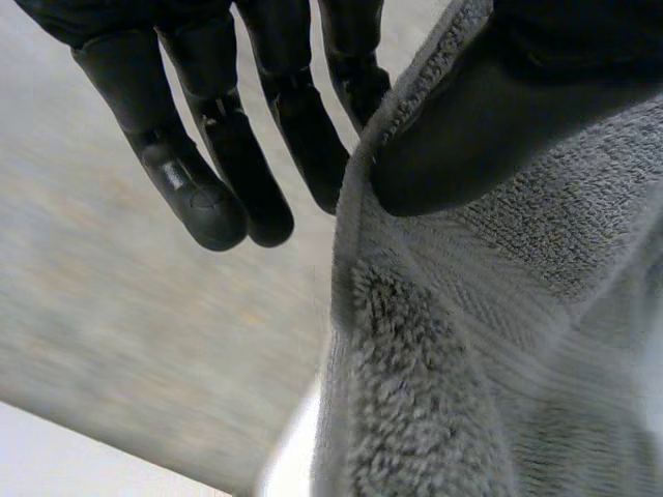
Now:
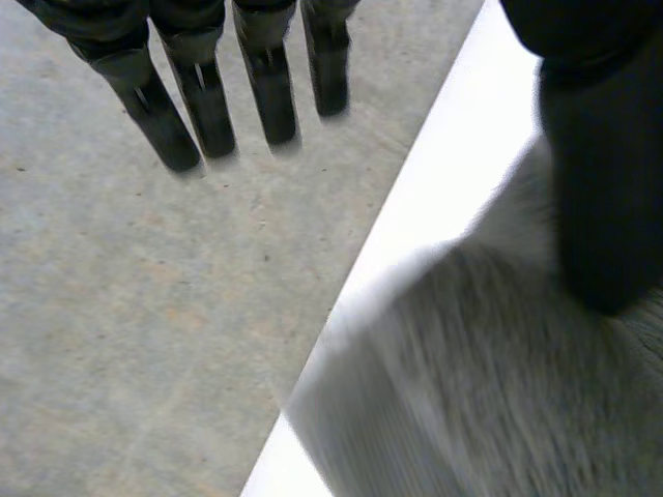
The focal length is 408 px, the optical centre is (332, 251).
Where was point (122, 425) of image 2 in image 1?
[202, 390]
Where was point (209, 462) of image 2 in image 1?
[260, 420]
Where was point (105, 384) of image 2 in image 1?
[192, 361]
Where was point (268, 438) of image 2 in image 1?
[302, 405]
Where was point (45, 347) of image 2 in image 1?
[152, 333]
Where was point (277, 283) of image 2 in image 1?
[317, 295]
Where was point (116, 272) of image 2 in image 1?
[205, 282]
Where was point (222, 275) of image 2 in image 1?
[279, 288]
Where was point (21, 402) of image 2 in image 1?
[134, 370]
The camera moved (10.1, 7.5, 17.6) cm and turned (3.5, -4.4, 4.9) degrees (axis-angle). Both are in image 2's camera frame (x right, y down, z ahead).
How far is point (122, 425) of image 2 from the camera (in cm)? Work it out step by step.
In image 1: (202, 390)
Lens distortion: small
With the camera's turn undone = (202, 390) rotated by (-3.5, 4.4, -4.9) degrees = (246, 425)
Parallax in x = 246 - 122 = 124 px
Pixels from centre = 246 - 332 = -86 px
Depth = (focal length × move right - pixels from centre × move ahead) / parallax = (408 × 10.1 - (-86) × 17.6) / 124 = (4120.8 - (-1513.6)) / 124 = 5634.4 / 124 = 45.4 cm
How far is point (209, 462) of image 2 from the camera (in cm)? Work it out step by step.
In image 1: (260, 420)
Lens distortion: small
With the camera's turn undone = (260, 420) rotated by (-3.5, 4.4, -4.9) degrees = (306, 453)
Parallax in x = 306 - 209 = 97 px
Pixels from centre = 306 - 332 = -26 px
Depth = (focal length × move right - pixels from centre × move ahead) / parallax = (408 × 10.1 - (-26) × 17.6) / 97 = (4120.8 - (-457.6)) / 97 = 4578.4 / 97 = 47.2 cm
